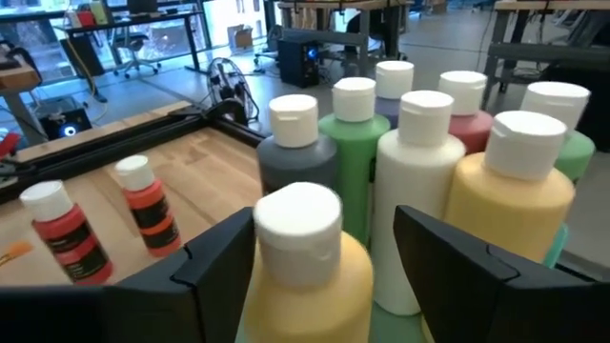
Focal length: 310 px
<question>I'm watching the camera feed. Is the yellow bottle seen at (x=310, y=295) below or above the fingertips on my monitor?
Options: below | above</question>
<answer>below</answer>
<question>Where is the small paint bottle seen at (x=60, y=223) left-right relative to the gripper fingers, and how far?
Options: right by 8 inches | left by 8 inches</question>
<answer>left by 8 inches</answer>
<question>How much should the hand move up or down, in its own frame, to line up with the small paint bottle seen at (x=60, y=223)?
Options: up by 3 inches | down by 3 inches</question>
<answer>down by 3 inches</answer>
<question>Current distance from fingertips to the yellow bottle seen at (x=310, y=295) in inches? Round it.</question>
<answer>1 inch</answer>
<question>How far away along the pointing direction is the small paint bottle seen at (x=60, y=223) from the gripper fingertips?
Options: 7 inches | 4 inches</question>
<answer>4 inches</answer>
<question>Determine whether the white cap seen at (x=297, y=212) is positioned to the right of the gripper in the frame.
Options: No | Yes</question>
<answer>No</answer>
